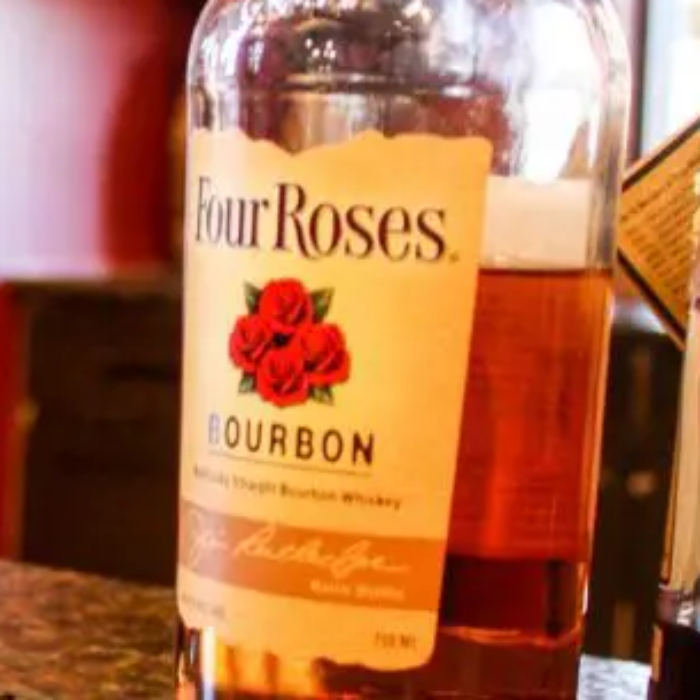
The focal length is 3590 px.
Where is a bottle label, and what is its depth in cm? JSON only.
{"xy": [324, 391], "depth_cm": 68.9}
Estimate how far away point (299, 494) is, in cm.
69.3
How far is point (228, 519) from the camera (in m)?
0.704
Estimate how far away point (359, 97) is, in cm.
69.6
